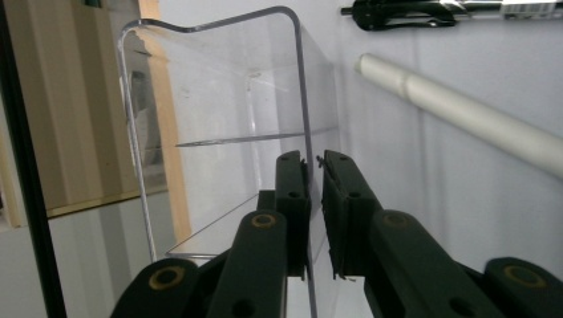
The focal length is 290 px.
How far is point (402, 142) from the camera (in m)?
0.15
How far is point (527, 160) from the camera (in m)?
0.12
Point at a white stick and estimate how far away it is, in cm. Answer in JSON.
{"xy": [530, 143], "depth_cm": 11.3}
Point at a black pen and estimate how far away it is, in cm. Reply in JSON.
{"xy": [377, 15], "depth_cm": 14.3}
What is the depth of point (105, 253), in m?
1.16
